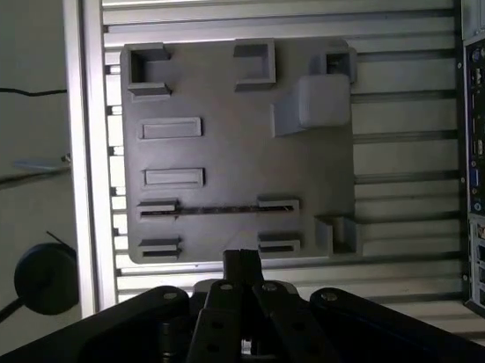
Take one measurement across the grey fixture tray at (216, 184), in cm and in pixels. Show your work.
True span ≈ 21.6 cm
Edge pixels: (125, 154), (352, 145)
Span in pixels = √((352 − 125)² + (154 − 145)²) = 227 px
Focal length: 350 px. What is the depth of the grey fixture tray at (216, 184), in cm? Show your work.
Depth = focal length × true span / span in pixels = 350 × 21.6 / 227 = 33.3 cm
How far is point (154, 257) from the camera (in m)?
0.314
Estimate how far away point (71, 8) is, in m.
0.335
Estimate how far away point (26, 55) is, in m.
1.142
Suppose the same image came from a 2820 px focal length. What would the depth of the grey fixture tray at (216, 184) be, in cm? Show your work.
Depth = focal length × true span / span in pixels = 2820 × 21.6 / 227 = 268.3 cm
